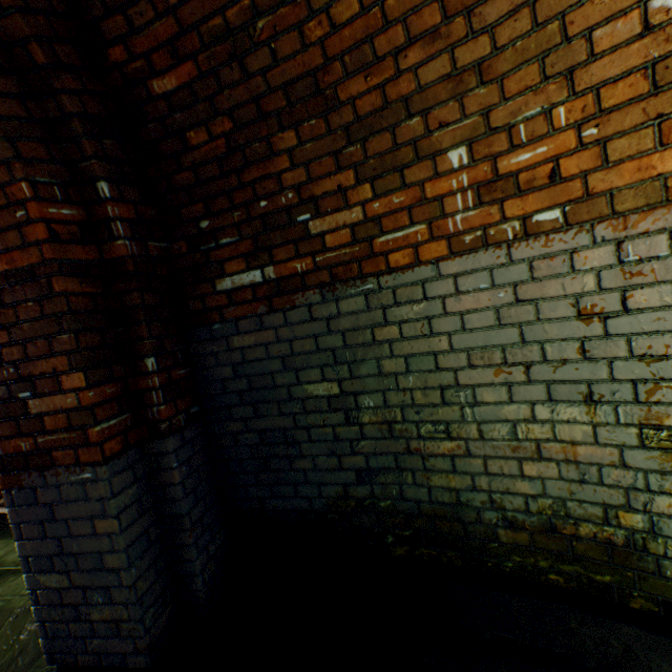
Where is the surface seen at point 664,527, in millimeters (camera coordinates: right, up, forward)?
(1319, -770, 1351)

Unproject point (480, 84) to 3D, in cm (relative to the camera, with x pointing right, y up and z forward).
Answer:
(60, 105, 140)

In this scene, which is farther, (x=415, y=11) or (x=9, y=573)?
(x=9, y=573)

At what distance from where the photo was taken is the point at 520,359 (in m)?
1.55

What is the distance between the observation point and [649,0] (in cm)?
109

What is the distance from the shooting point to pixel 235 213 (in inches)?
78.8

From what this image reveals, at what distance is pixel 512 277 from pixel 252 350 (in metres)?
1.51

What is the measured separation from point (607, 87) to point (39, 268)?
250 cm

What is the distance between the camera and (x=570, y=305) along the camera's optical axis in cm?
141

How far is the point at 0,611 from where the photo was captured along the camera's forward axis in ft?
8.22

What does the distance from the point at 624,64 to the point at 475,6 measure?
598 millimetres

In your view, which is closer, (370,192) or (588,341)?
(588,341)

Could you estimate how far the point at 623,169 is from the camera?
123 cm

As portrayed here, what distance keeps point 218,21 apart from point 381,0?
0.80 metres

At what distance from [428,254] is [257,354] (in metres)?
1.19

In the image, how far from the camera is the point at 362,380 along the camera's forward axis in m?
1.93

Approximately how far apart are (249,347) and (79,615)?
1665mm

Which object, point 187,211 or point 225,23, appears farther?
point 187,211

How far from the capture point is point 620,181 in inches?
48.8

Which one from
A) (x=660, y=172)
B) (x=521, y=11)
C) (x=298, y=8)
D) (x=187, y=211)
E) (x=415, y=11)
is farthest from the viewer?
(x=187, y=211)

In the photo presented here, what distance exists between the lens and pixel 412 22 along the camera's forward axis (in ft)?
4.66

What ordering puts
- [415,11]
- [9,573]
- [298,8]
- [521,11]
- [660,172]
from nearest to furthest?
1. [660,172]
2. [521,11]
3. [415,11]
4. [298,8]
5. [9,573]

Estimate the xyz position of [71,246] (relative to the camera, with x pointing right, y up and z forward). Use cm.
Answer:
(-130, 44, 166)
